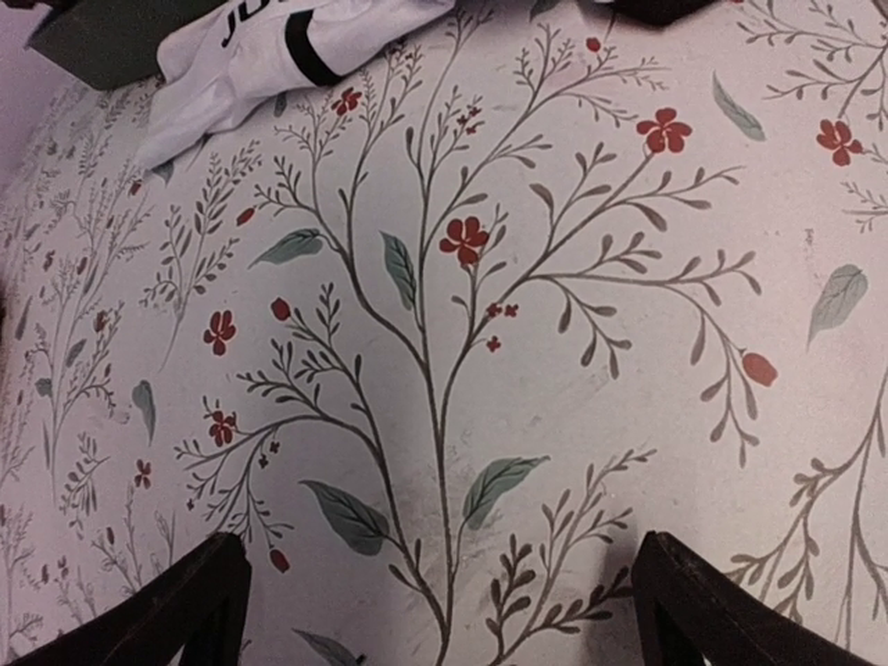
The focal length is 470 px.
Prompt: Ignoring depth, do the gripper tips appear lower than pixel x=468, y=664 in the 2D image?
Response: No.

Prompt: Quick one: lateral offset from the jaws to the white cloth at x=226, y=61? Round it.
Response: 4 in left.

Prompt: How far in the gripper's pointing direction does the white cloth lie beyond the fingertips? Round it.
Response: 6 in.

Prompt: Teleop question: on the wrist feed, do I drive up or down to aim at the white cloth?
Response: Up.

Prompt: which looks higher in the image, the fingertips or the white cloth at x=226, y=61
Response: The white cloth at x=226, y=61.

